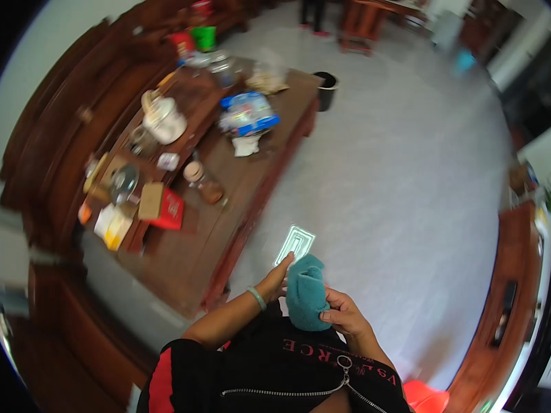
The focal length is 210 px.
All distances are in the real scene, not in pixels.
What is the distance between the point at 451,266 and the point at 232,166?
1635mm

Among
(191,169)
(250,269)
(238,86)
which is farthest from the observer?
(250,269)

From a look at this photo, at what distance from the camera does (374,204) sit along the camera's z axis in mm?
1336

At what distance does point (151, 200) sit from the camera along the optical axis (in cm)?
63.4

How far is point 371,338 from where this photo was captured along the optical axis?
1.047ft

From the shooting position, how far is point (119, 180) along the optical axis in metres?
0.642

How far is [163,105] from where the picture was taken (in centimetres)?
65.7

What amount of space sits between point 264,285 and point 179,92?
984 millimetres

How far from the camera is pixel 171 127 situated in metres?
0.713

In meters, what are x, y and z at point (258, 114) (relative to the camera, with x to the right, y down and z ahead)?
(-0.073, -0.367, 0.788)

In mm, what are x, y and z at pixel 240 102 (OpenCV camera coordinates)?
(-165, -458, 846)

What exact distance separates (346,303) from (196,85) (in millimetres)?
1079

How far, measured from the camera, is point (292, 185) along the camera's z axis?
144.3cm

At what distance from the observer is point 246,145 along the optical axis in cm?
87.6

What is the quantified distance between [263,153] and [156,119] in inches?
19.23

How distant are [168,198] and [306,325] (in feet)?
2.054

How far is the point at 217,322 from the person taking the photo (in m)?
0.349

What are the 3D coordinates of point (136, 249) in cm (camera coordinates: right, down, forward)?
(-58.7, 17.4, 73.3)

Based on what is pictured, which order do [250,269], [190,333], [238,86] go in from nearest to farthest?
[190,333], [238,86], [250,269]

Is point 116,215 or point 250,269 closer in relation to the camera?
point 116,215

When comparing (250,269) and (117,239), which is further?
(250,269)

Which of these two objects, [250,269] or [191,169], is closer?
[191,169]

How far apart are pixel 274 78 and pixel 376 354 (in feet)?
3.671
